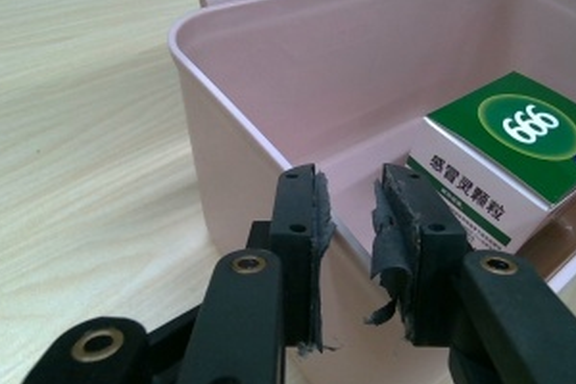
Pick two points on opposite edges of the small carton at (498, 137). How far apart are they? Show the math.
Actual span ≈ 7.6 cm
Endpoints: (462, 98), (561, 203)
Span in pixels = √((561 - 462)² + (203 - 98)²) = 144 px
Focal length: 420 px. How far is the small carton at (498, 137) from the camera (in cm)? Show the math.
Distance from the camera = focal length × actual span / span in pixels = 420 × 7.6 / 144 = 22.2 cm
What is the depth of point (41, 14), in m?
0.39
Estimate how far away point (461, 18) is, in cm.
27.5
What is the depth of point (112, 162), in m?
0.28
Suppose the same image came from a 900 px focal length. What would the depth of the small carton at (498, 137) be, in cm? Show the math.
Distance from the camera = focal length × actual span / span in pixels = 900 × 7.6 / 144 = 47.5 cm
